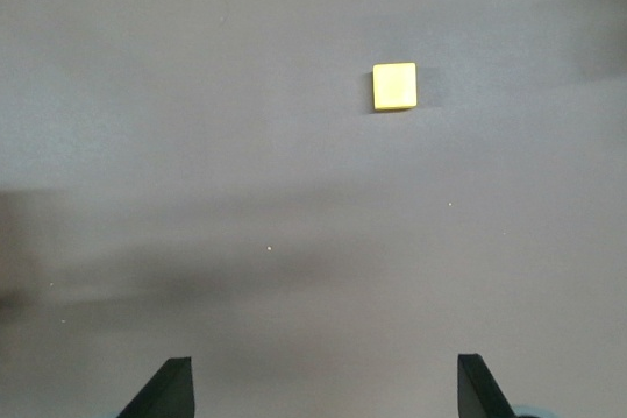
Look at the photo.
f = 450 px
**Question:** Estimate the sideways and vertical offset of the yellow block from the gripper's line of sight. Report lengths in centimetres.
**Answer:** right by 6, then up by 15

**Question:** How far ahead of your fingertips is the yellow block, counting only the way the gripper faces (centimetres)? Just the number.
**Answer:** 37

